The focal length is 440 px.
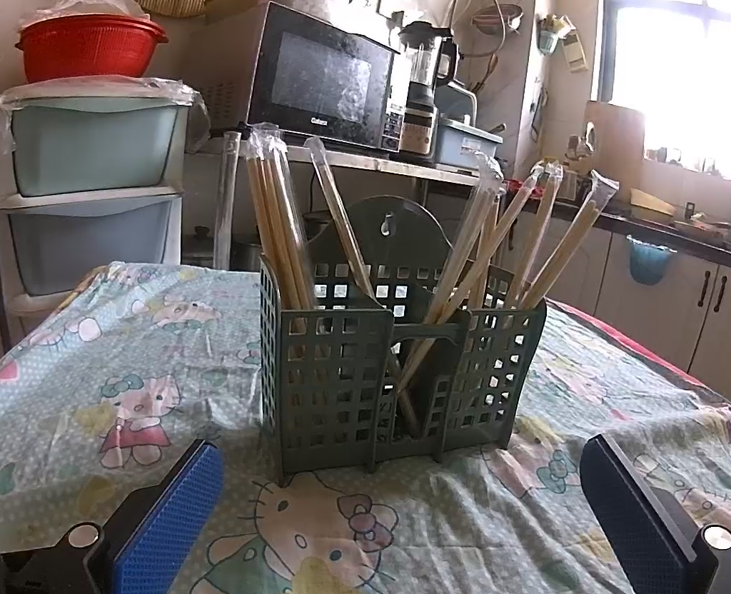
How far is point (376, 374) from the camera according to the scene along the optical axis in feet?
0.799

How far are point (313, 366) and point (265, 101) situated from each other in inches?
26.95

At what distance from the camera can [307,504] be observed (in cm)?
22.1

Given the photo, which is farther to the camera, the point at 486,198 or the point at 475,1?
the point at 475,1

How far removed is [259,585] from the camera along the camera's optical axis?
6.35 inches

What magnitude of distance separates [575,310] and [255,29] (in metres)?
0.777

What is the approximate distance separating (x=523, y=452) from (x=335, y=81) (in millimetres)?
843

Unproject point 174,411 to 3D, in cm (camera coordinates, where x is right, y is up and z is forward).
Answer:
(-13.8, -8.0, 28.8)

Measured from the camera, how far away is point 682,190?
1.565 meters

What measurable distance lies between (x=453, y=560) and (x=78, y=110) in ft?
2.301

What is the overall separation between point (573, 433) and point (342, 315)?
0.219m

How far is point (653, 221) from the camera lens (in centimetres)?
146.9

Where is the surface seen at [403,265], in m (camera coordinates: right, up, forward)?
(0.027, 0.022, 0.309)

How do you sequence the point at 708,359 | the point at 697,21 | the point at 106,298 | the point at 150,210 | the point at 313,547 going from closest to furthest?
the point at 313,547 → the point at 106,298 → the point at 150,210 → the point at 708,359 → the point at 697,21

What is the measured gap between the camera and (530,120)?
1829 mm

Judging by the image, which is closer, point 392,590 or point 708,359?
point 392,590

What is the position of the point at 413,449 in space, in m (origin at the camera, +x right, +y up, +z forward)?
(0.031, -0.099, 0.274)

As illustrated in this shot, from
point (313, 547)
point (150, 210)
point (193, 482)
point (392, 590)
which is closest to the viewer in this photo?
point (193, 482)

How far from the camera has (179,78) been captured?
902mm

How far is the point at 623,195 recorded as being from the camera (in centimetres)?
168.1

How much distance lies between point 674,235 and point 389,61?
106.2cm

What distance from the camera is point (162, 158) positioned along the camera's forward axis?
2.253ft

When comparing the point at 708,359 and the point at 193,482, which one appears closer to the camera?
the point at 193,482
